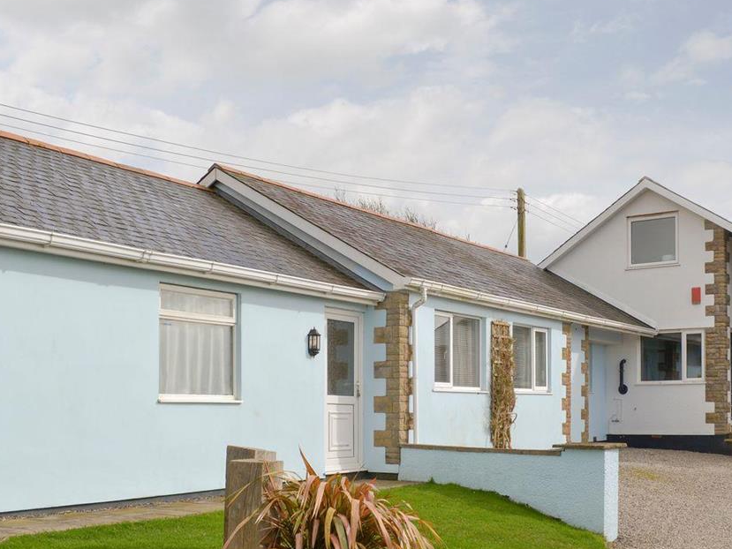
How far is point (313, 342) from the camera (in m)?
12.51
